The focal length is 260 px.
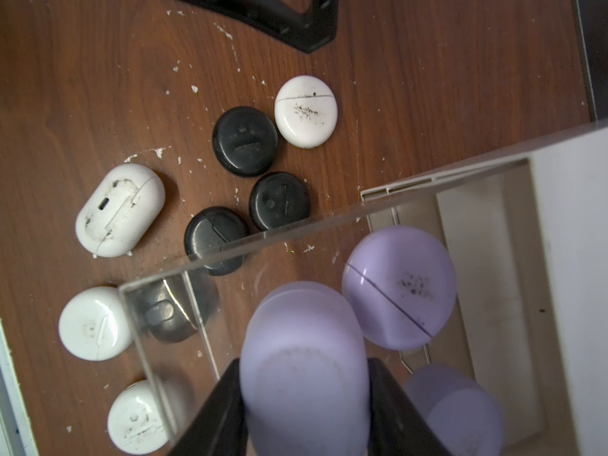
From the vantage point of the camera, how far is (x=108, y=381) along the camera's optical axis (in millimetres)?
197

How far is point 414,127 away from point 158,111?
0.22m

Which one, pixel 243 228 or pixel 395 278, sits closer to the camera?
pixel 395 278

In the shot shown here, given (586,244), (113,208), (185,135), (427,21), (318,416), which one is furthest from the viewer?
(427,21)

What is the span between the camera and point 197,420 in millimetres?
63

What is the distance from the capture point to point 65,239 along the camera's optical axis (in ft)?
0.62

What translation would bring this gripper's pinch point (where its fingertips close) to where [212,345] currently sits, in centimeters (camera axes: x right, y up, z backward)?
(-7.5, -4.1, -11.6)

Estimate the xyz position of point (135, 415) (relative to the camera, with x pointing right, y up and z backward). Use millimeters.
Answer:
(-124, -129, -183)

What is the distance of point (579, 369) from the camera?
98mm

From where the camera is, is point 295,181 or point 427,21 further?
point 427,21

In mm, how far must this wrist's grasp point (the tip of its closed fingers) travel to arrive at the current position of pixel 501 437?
95

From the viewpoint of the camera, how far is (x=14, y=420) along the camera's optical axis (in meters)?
0.19

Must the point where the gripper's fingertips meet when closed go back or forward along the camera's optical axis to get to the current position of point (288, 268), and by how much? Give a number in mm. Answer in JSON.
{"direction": "forward", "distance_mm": 128}

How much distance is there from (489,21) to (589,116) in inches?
5.95

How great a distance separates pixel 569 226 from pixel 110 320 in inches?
10.29

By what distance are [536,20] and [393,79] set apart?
17.5 cm

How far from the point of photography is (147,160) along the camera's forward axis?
0.20 m

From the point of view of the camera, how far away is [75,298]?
0.588 feet

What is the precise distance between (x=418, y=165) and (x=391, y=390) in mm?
213

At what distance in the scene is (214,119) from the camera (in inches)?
8.20

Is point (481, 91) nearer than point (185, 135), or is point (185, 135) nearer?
point (185, 135)

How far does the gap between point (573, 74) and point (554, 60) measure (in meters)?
0.03

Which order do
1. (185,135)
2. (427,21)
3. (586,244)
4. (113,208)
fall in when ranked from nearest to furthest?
1. (586,244)
2. (113,208)
3. (185,135)
4. (427,21)

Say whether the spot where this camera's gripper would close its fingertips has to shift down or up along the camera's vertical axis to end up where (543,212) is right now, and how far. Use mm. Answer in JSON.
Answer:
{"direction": "up", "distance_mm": 56}

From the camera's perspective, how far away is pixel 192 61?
0.20m

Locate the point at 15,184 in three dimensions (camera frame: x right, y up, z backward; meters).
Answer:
(-0.214, 0.030, -0.182)

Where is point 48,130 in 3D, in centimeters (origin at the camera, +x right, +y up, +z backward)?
(-19.2, 6.8, -18.6)
